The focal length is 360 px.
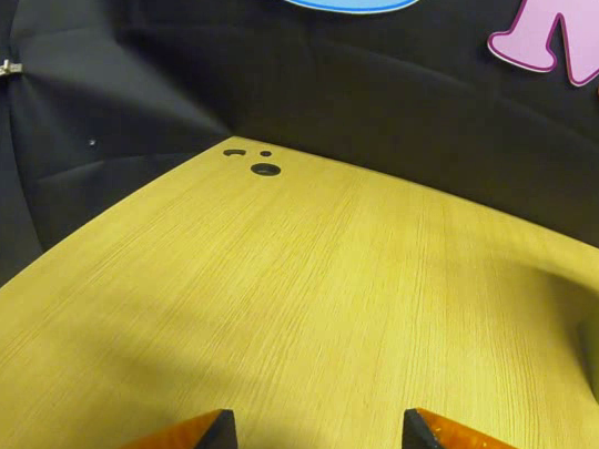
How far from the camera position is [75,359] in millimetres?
251

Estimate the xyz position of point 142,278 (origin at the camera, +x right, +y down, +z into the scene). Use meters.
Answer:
(-0.172, 0.063, 0.356)

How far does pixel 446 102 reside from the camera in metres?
0.522

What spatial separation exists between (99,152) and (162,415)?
64.5cm

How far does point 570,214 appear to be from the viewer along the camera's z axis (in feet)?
1.775

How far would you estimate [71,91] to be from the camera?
57.0 centimetres

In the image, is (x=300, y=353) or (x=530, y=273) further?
(x=530, y=273)

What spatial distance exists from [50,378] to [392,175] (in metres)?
0.640

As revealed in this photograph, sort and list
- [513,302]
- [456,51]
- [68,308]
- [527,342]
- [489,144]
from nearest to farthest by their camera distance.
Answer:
[68,308]
[527,342]
[513,302]
[456,51]
[489,144]

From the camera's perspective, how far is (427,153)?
0.595m

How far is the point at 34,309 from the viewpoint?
11.24 inches

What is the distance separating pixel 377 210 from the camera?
566 mm

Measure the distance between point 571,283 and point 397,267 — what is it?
1.123ft

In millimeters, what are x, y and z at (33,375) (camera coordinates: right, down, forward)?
(-242, 142, 223)

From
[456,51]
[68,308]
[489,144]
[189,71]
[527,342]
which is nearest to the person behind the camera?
[68,308]

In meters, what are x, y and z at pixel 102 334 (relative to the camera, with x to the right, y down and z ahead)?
(-0.188, 0.111, 0.283)

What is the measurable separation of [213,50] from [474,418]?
735mm

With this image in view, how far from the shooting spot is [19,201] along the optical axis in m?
0.574

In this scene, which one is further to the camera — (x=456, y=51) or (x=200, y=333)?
(x=456, y=51)

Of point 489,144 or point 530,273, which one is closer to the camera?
point 530,273

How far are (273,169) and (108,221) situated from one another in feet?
1.028

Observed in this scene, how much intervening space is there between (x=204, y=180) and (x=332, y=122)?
25.4 centimetres

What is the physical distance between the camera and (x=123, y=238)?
0.409 m
